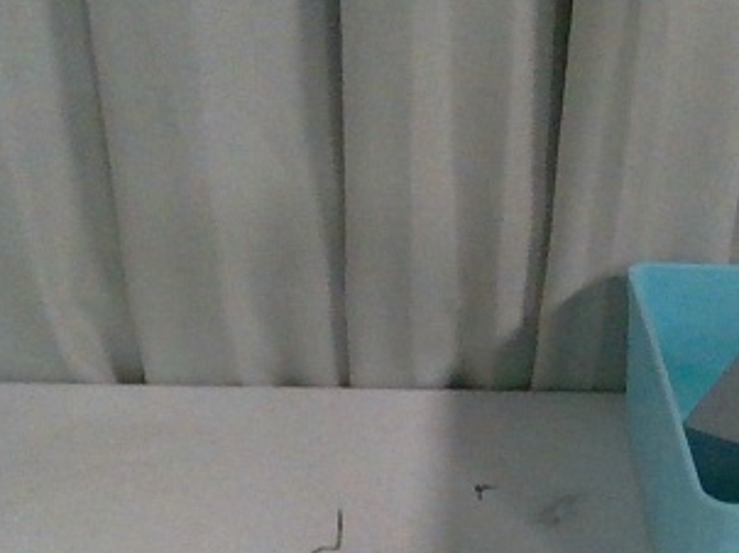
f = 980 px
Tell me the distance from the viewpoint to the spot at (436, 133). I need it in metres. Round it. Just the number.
0.55

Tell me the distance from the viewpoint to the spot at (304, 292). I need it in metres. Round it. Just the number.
0.61

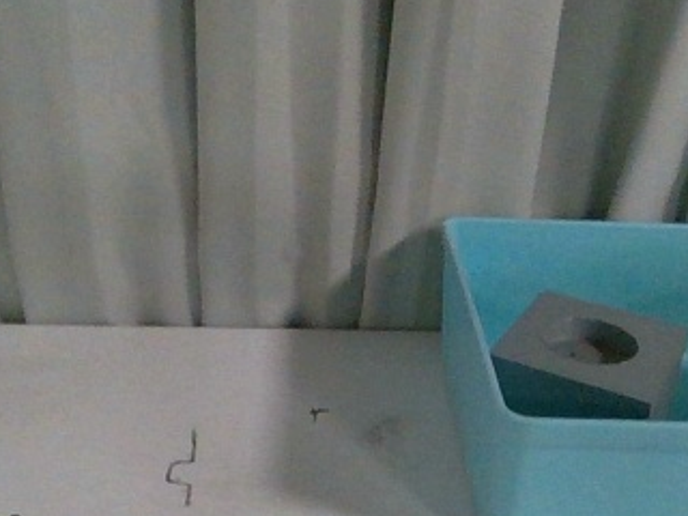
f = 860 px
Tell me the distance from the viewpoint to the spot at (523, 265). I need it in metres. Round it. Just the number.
0.62

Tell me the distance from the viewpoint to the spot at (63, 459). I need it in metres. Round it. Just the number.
0.50

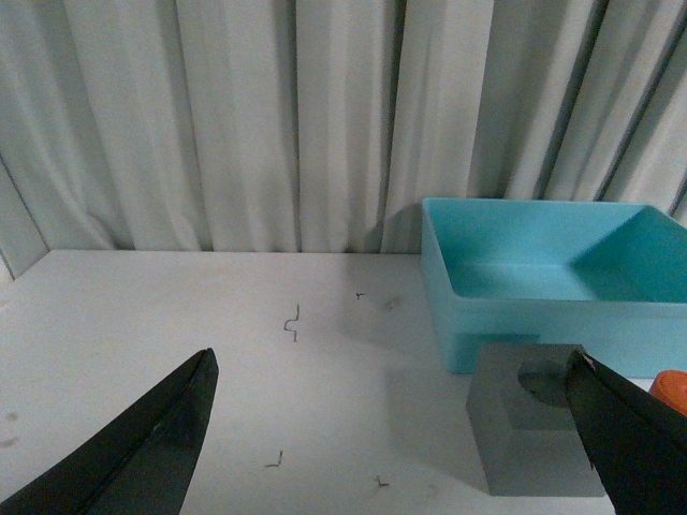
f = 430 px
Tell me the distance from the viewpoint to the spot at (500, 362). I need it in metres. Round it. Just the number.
0.35

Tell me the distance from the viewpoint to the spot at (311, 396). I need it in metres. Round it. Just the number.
0.42

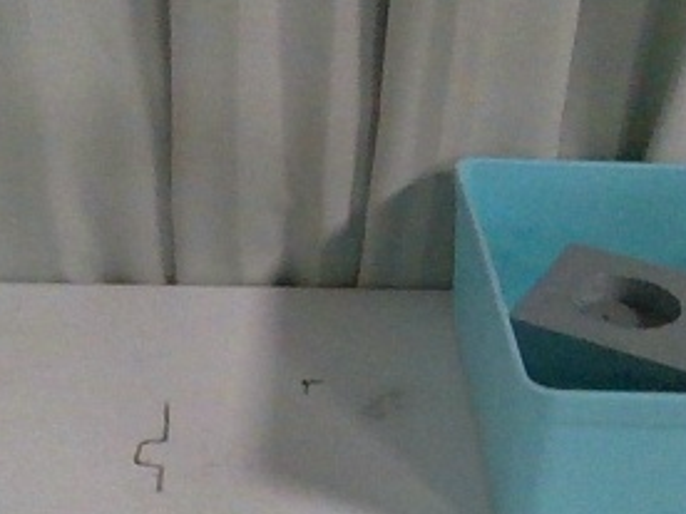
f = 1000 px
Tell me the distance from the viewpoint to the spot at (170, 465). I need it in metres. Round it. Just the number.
0.50

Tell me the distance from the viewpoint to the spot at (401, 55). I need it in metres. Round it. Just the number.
0.57

